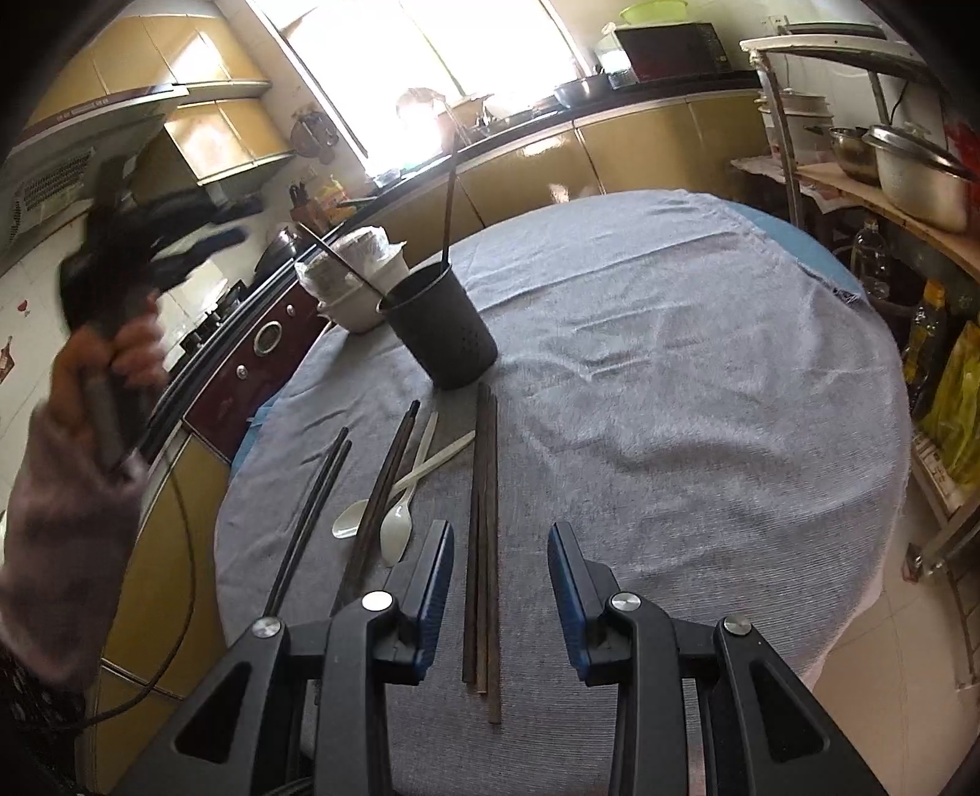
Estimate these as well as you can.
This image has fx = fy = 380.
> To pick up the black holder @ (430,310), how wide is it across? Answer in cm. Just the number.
7.1
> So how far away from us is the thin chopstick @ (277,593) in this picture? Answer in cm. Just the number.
28.9
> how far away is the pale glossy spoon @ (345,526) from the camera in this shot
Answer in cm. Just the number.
28.6
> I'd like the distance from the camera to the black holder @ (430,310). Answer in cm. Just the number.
30.2
